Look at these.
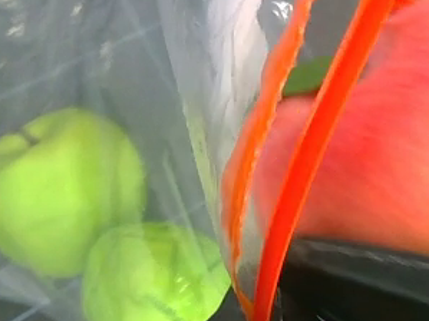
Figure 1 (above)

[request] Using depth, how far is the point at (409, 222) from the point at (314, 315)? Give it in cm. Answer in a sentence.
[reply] That's roughly 2.6 cm.
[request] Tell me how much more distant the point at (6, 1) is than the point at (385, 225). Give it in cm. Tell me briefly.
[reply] By about 22.6 cm.
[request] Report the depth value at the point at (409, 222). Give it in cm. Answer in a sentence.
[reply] I'd estimate 9.5 cm.
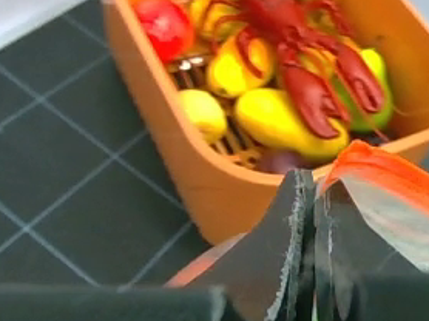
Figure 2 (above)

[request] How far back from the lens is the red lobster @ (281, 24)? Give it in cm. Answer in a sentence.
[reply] Its depth is about 61.5 cm.
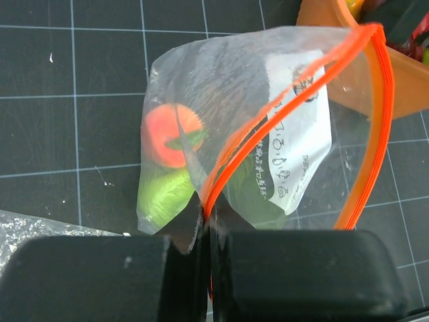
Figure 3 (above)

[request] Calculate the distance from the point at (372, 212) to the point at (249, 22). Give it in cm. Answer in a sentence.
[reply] It's about 40.0 cm.
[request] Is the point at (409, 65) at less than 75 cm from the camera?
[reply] Yes.
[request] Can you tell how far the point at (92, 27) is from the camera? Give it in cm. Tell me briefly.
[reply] Close to 39.8 cm.
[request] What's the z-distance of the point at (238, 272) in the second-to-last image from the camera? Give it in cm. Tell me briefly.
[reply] 9.1 cm, roughly.
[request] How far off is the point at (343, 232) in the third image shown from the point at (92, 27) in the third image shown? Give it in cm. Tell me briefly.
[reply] Roughly 47.0 cm.
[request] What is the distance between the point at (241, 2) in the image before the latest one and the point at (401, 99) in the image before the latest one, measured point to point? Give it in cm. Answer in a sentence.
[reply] They're about 20.4 cm apart.
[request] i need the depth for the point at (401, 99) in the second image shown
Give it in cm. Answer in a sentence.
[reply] It's 63.1 cm away.
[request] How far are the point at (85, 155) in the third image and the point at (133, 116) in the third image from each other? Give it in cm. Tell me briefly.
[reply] Best guess: 8.7 cm.
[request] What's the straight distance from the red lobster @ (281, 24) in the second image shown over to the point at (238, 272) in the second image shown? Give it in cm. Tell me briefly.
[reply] Straight line: 55.0 cm.
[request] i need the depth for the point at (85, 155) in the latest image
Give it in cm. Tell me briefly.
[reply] Roughly 36.2 cm from the viewpoint.
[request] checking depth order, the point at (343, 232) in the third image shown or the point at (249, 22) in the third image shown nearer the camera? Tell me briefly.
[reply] The point at (343, 232) in the third image shown.
